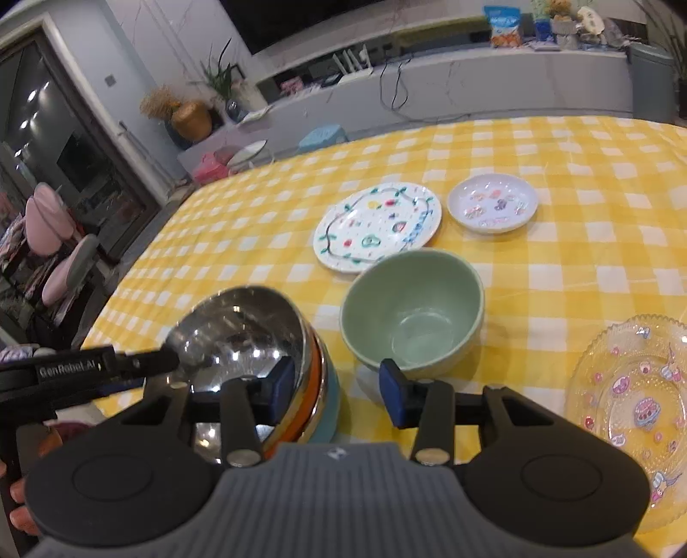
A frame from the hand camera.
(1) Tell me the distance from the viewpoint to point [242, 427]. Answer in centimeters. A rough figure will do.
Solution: It's roughly 7 centimeters from the lens.
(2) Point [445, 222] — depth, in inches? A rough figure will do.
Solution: Somewhere near 13 inches.
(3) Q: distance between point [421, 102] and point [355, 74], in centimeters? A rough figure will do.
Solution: The distance is about 42 centimeters.
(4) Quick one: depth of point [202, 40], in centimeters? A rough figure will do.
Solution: Point [202, 40] sits about 162 centimeters away.
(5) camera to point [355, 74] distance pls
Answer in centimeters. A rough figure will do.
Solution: It's about 153 centimeters away.
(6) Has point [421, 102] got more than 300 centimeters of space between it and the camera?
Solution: no
